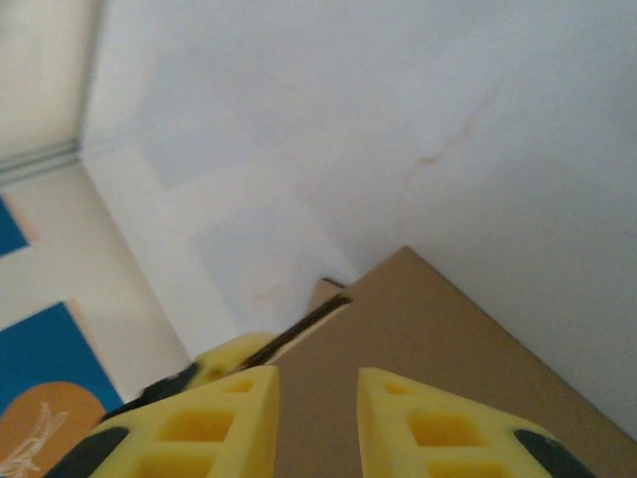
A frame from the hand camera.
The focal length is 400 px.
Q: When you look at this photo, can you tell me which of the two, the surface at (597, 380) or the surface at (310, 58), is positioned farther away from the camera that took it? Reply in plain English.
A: The surface at (310, 58) is further.
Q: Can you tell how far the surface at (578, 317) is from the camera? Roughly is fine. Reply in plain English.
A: Roughly 16 cm.
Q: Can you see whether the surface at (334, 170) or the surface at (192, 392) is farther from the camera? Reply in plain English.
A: The surface at (334, 170) is the farther one.
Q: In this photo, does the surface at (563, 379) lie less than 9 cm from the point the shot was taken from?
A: no
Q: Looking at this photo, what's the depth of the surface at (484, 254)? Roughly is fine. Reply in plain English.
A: Close to 18 cm.
